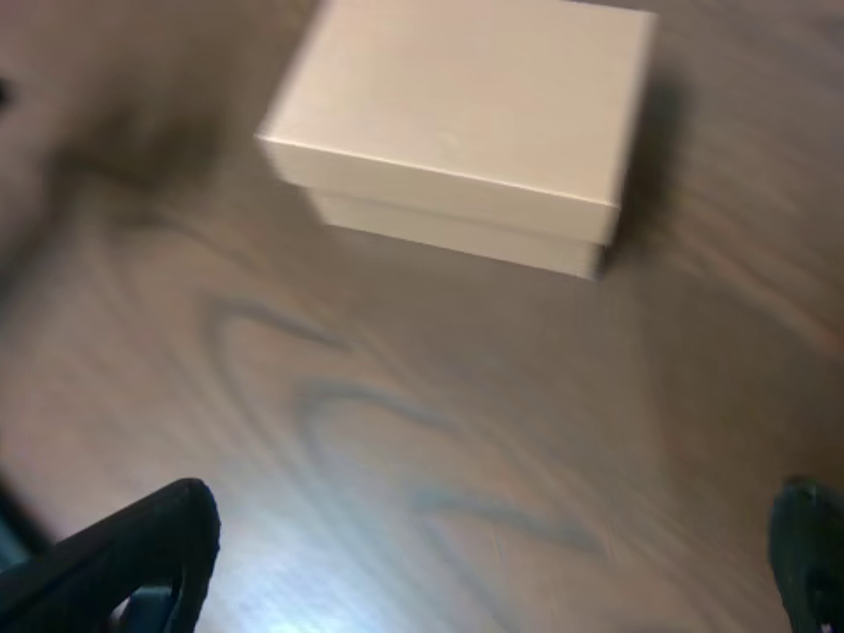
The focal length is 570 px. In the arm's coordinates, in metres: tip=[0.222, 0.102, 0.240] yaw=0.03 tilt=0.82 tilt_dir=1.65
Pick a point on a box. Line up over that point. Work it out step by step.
Box: at (451, 122)
Spot straight below the gripper: (511, 541)
Offset right in the picture ≈ -0.028 m
Offset up in the picture ≈ 0.207 m
Picture right, in the arm's axes = (cos(yaw), sin(yaw)) = (cos(0.03), sin(0.03)) = (1.000, 0.030)
Picture up, in the arm's axes = (-sin(yaw), cos(yaw)) = (-0.030, 1.000)
Move = offset right × picture right + offset up × picture up = -0.028 × (1.000, 0.030) + 0.207 × (-0.030, 1.000) = (-0.034, 0.206) m
Target = tip + move = (0.222, 0.102) + (-0.034, 0.206) = (0.188, 0.308) m
Length of the move = √((-0.034)² + 0.206²) = 0.209 m
Lined up before the move (within 0.02 m)? 0.209 ≥ 0.02, so no
